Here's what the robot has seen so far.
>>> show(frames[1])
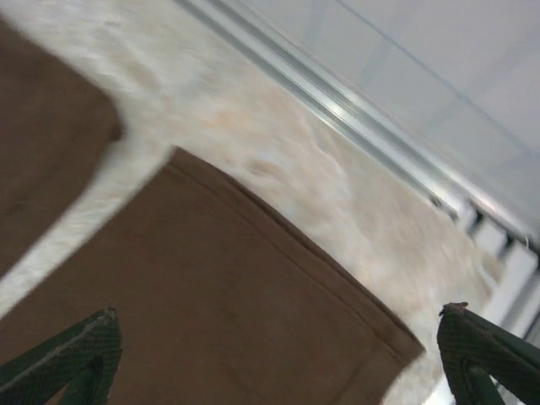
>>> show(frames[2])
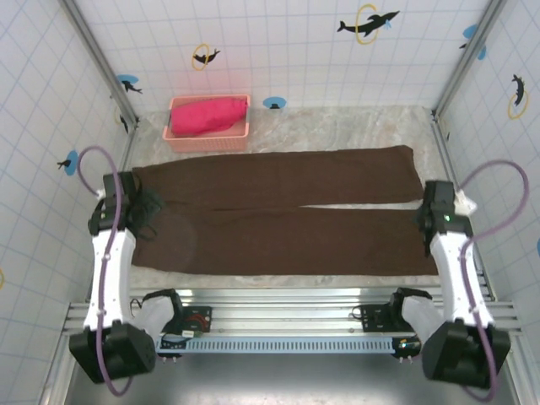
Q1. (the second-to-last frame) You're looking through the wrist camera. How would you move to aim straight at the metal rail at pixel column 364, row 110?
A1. right by 3.1 inches; up by 0.8 inches

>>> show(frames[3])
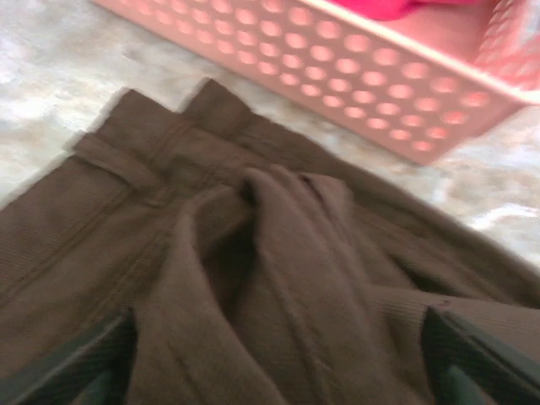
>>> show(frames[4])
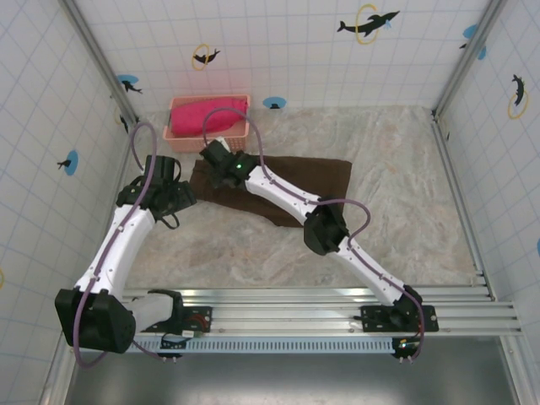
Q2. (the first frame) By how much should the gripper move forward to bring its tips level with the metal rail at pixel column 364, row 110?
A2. roughly 9.1 inches

